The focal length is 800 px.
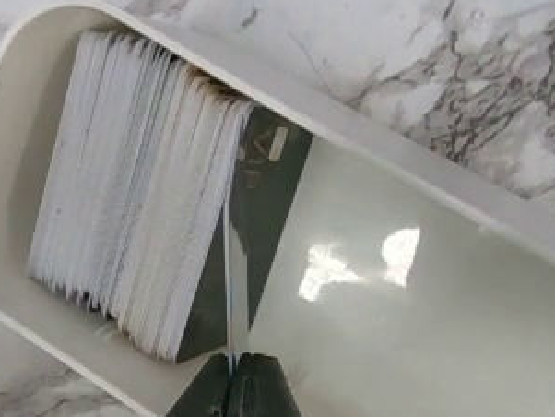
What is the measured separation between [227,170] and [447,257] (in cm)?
8.7

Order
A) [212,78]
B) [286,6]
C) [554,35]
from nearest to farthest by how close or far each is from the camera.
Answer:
[212,78] < [554,35] < [286,6]

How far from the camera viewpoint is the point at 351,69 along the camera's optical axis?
0.930 feet

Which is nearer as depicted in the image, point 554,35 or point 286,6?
point 554,35

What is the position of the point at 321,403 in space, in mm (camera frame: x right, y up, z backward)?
(17, -73, -294)

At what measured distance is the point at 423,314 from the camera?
278 mm

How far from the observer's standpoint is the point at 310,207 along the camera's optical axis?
0.29 metres

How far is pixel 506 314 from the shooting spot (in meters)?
0.27

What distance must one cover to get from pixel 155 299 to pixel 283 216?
6.2 centimetres

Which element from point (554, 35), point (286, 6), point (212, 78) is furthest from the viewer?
point (286, 6)

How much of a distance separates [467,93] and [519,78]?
1.7 centimetres

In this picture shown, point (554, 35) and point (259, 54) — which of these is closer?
point (554, 35)

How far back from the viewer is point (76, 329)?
0.26 meters

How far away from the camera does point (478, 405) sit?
0.27 m

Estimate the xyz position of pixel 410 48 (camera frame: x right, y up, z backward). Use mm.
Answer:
(45, 53, -276)

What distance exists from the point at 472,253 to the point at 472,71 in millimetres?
61

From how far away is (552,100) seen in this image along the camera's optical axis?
0.26m

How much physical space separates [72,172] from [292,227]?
0.276 ft

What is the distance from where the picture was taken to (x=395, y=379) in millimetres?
283

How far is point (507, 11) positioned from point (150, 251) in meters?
0.14

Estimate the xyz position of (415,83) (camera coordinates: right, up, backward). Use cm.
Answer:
(4.7, 4.2, -27.6)

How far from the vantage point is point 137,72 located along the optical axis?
237 mm
